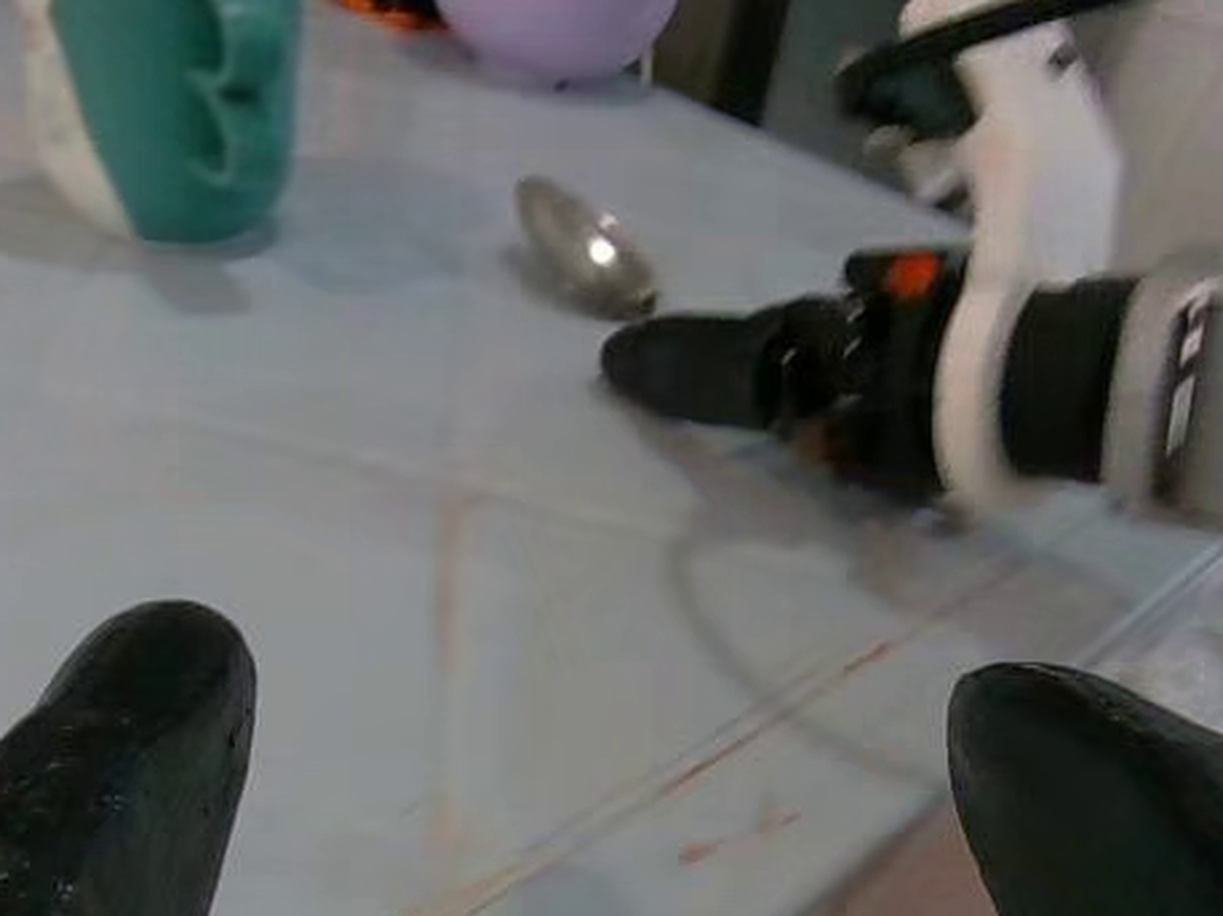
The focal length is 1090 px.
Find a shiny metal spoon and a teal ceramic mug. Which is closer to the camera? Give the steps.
Shiny metal spoon: at (588, 252), depth ≈ 34.3 cm
Teal ceramic mug: at (161, 78), depth ≈ 27.6 cm
Depths: 27.6 < 34.3
Closer to the camera: teal ceramic mug
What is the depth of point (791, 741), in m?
0.216
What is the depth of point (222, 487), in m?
0.241
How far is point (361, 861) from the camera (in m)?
0.173
